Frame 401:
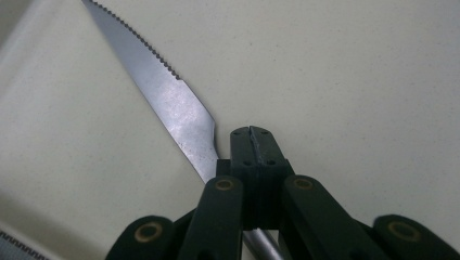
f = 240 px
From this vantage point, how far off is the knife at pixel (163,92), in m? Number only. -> 0.120
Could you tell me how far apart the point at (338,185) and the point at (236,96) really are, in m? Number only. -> 0.066
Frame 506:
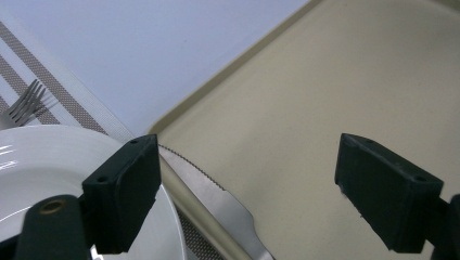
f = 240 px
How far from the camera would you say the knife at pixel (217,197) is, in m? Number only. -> 0.178
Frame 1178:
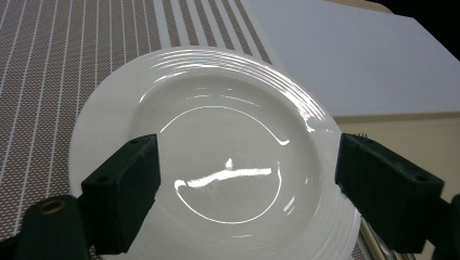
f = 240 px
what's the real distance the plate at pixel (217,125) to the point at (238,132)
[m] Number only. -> 0.022
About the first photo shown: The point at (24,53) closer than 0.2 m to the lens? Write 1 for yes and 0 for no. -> 1
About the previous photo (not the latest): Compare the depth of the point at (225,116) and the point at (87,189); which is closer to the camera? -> point at (87,189)
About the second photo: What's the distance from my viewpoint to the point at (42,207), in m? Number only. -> 0.062
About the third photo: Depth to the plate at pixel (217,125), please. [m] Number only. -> 0.218
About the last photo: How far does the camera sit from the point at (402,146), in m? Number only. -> 0.287
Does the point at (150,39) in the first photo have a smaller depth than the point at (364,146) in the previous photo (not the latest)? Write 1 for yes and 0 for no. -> 0
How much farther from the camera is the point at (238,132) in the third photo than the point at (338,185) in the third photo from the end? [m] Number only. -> 0.109
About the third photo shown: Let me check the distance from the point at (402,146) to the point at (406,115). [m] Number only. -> 0.053
